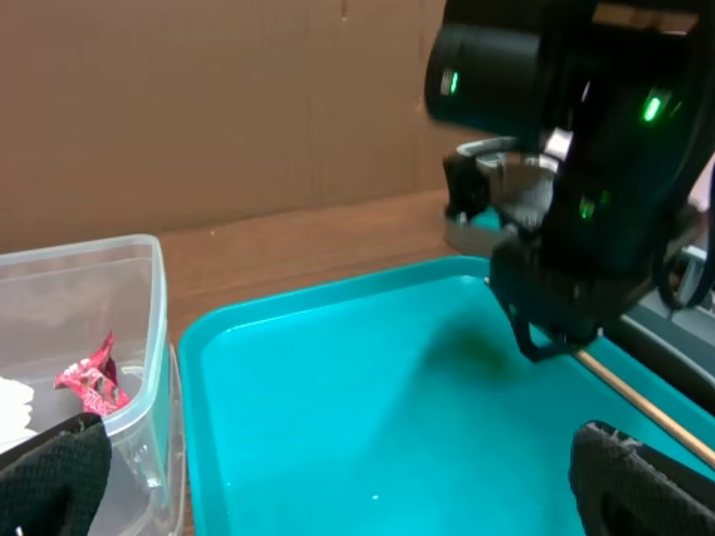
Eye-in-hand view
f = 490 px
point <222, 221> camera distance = 0.60 metres
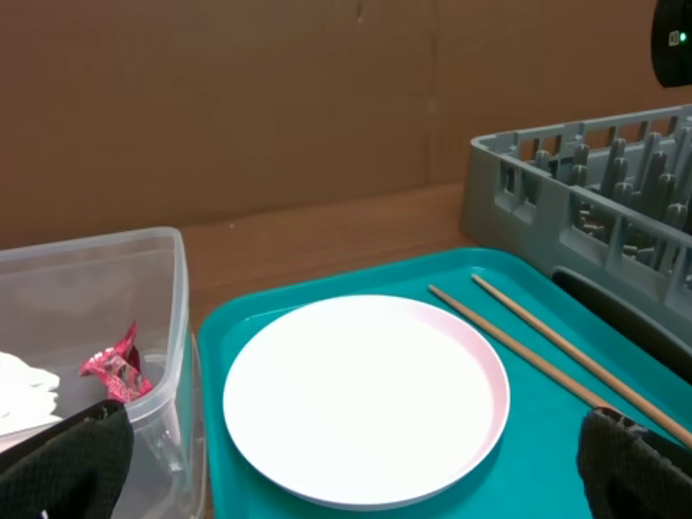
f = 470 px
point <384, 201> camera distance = 0.63 metres
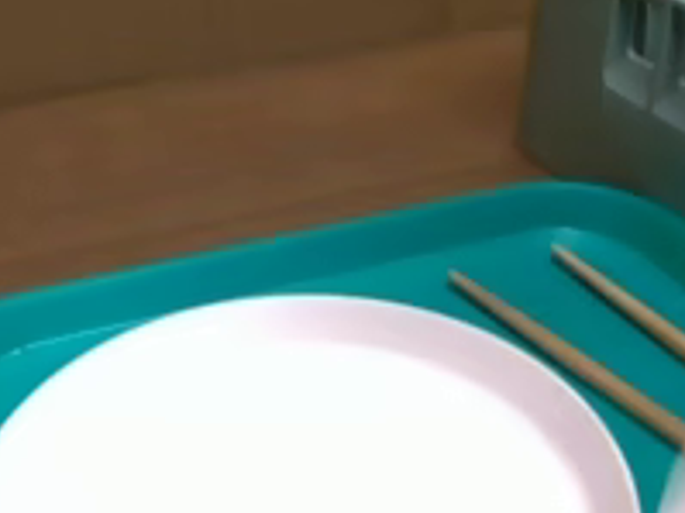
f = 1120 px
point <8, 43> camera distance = 0.58 metres
